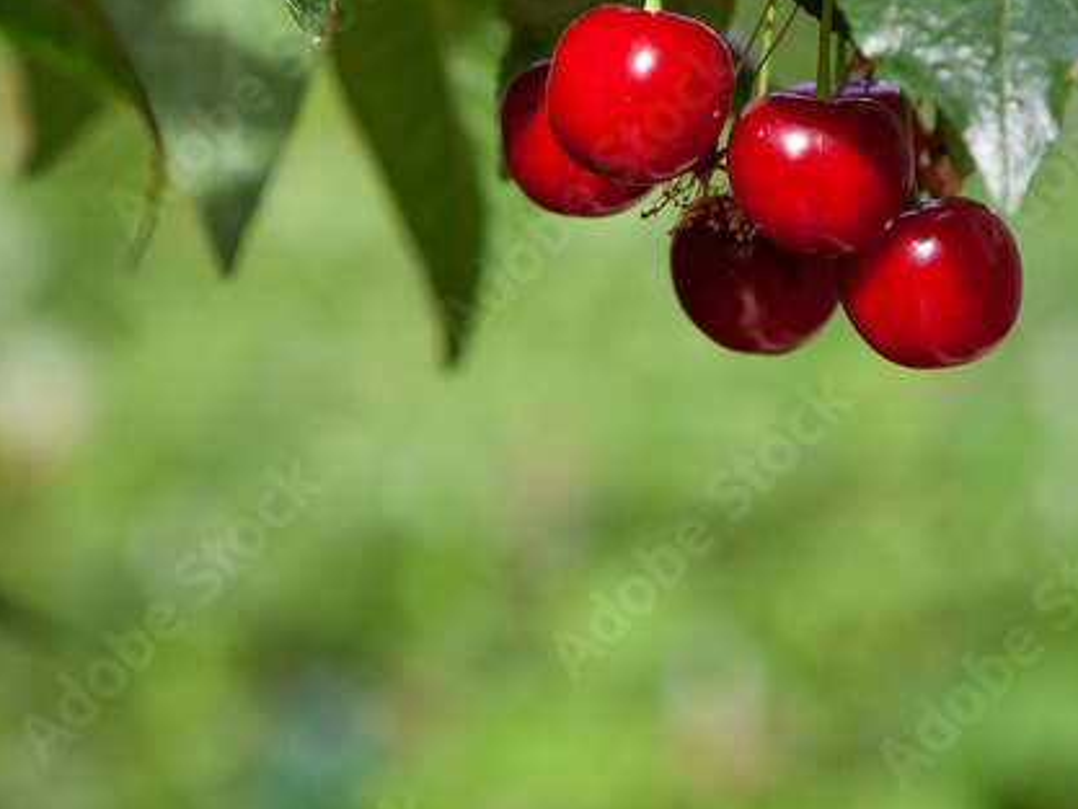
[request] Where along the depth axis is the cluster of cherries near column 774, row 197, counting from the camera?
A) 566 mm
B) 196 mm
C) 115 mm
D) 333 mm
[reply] D
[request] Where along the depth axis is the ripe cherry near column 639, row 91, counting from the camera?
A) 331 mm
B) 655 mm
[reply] A
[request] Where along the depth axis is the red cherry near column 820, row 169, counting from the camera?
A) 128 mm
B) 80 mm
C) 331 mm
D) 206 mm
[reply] C
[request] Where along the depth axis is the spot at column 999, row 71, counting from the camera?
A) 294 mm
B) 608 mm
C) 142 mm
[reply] A
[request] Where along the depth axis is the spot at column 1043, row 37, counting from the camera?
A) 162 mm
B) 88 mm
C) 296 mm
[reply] C
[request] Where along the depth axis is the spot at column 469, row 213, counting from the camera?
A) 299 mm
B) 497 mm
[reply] B
